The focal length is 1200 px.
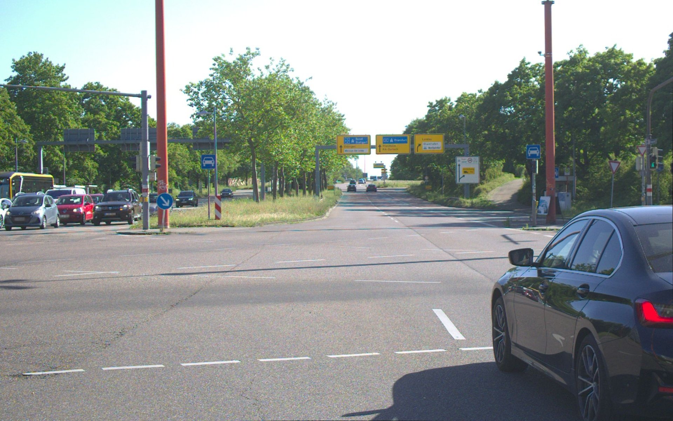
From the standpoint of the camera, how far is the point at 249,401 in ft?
29.7

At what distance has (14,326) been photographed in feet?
45.0

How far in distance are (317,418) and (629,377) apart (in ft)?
7.75

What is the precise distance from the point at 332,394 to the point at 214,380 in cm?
115

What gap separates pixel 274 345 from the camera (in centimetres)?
1216

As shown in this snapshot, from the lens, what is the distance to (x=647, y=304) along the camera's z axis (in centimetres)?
691

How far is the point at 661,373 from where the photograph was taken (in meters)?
6.51

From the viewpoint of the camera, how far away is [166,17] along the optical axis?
47911 mm

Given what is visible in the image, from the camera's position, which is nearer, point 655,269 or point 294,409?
point 655,269

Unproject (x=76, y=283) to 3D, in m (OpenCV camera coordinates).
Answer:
(-4.22, 1.26, 19.61)

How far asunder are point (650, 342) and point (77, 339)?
7377 mm

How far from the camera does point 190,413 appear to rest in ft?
27.8

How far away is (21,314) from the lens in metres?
15.0

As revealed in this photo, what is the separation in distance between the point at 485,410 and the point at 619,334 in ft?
6.10

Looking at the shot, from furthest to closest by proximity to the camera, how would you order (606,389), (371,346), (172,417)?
(371,346), (172,417), (606,389)

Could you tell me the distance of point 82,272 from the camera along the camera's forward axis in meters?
22.2

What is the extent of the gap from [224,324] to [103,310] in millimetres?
2414

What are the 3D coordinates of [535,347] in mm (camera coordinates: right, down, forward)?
(1563, 1092, 9353)

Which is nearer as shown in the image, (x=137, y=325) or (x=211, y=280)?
(x=137, y=325)

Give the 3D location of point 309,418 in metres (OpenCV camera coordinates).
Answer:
(-0.17, 1.47, 8.40)

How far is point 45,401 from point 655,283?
15.3ft

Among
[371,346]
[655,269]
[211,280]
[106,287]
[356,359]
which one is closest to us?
[655,269]

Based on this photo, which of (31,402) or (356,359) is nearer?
(31,402)
